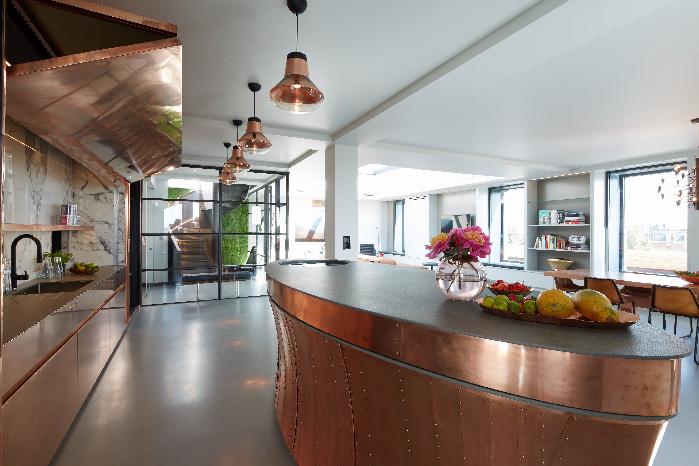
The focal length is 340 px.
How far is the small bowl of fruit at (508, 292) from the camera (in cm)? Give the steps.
Edges: (488, 288), (533, 290)
Real span ≈ 19.0 cm
Span in the image = √((533 − 488)² + (290 − 288)²) = 45 px
Distance = focal length × real span ÷ span in the image = 340 × 19.0 ÷ 45 = 143.6 cm
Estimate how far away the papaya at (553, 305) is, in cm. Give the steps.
Edges: (536, 303), (574, 303)
Real span ≈ 12.4 cm
Span in the image = 574 − 536 = 38 px
Distance = focal length × real span ÷ span in the image = 340 × 12.4 ÷ 38 = 110.9 cm
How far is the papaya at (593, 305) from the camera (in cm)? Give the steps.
Edges: (573, 295), (619, 319)
Real span ≈ 16.4 cm
Span in the image = √((619 − 573)² + (319 − 295)²) = 52 px
Distance = focal length × real span ÷ span in the image = 340 × 16.4 ÷ 52 = 107.2 cm
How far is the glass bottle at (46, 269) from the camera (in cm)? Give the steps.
Edges: (47, 256), (47, 278)
Real span ≈ 19.9 cm
Span in the image = 278 − 256 = 22 px
Distance = focal length × real span ÷ span in the image = 340 × 19.9 ÷ 22 = 307.5 cm
